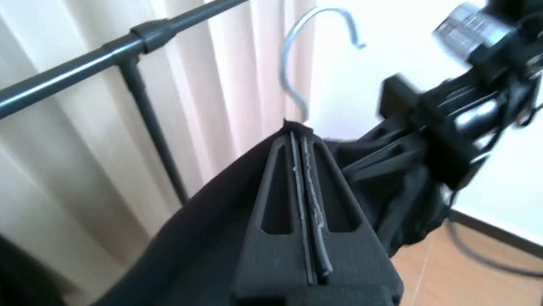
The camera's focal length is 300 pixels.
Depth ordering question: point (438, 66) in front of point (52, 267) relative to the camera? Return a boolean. false
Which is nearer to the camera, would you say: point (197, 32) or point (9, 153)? point (9, 153)
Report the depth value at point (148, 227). 84.5 cm
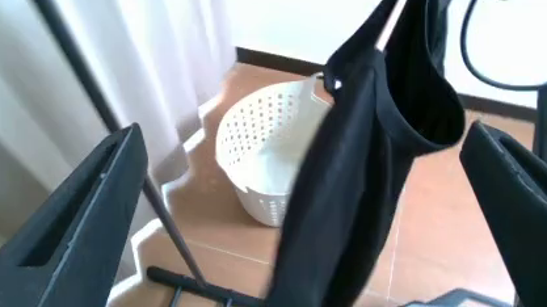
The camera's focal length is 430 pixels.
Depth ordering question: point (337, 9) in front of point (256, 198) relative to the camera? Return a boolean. false
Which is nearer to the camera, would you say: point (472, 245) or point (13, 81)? point (13, 81)
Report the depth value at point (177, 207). 149.4 cm
